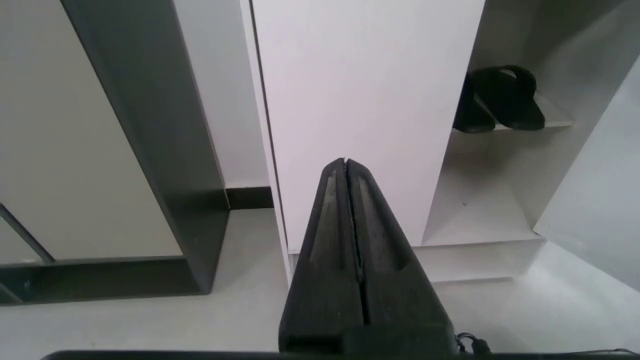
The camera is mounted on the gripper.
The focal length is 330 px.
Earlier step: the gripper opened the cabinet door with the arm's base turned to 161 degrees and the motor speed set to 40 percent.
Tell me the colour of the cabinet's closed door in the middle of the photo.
The closed door in the middle is white.
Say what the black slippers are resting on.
A shelf inside the white cabinet.
Looking at this photo, what's the depth of pixel (167, 303)? I need it in cm. No need to be exact.
68 cm
is pixel (194, 255) more distant from the lens than pixel (390, 186)
True or false?
True
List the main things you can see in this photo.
I can see a white cabinet with an open compartment, black slippers, a grey and beige piece of furniture, a pale floor, a black cable and the black gripper.
Estimate depth: the bottom shelf at (480, 210). I need it in cm. No need to be exact.
66 cm
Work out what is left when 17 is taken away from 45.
Taking 17 away from 45 leaves 28.
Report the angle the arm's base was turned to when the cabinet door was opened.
161 degrees
